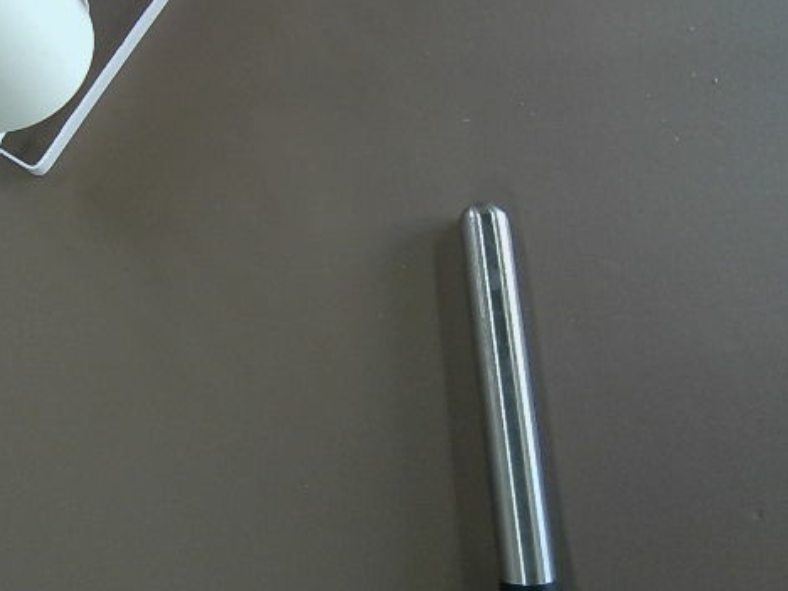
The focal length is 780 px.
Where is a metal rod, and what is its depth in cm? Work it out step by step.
Pixel: (526, 556)
Opposite edges: (483, 399), (533, 394)
Span in the image = √((533 − 483)² + (399 − 394)²) = 50 px
Actual span ≈ 2.3 cm
Distance from the camera = focal length × actual span ÷ span in the image = 780 × 2.3 ÷ 50 = 35.9 cm
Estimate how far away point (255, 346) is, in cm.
38.0
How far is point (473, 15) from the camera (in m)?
0.422
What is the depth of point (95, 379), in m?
0.374
